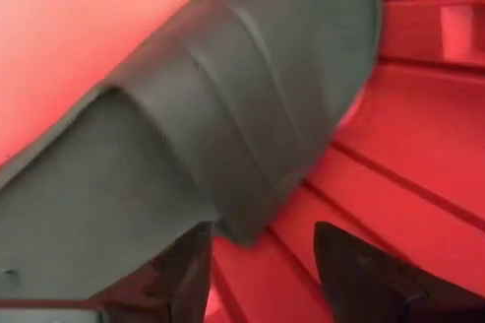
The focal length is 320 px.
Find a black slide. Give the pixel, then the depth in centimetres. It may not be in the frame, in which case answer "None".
210,157, 12 cm

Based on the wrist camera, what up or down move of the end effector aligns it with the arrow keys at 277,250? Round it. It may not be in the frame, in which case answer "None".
None

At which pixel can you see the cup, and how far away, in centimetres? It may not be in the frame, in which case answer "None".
None

